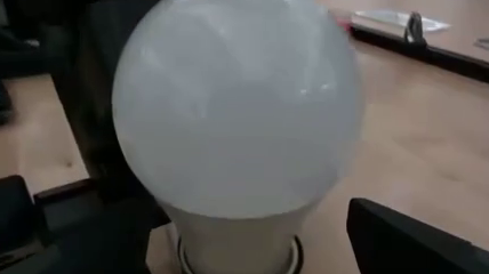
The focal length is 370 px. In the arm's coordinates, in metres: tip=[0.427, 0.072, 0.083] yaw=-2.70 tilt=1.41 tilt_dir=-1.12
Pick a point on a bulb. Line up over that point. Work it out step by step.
Bulb: at (231, 99)
Going straight down, the gripper lands at: (246, 209)
Offset right in the picture: about -0.005 m
Offset up in the picture: about -0.017 m, ignoring height (the point only appears above the landing spot because of the viewpoint)
Picture right, in the arm's axes = (cos(yaw), sin(yaw)) = (cos(-2.70), sin(-2.70)) = (-0.904, -0.427)
Picture up, in the arm's axes = (-sin(yaw), cos(yaw)) = (0.427, -0.904)
Move = offset right * picture right + offset up * picture up = -0.005 * (-0.904, -0.427) + (-0.017) * (0.427, -0.904) = (-0.003, 0.018) m
Goal = tip + move = (0.427, 0.072) + (-0.003, 0.018) = (0.424, 0.090) m
Distance to move = sqrt((-0.003)^2 + 0.018^2) = 0.018 m
Already lined up (within 0.02 m)? 0.018 < 0.02, so yes
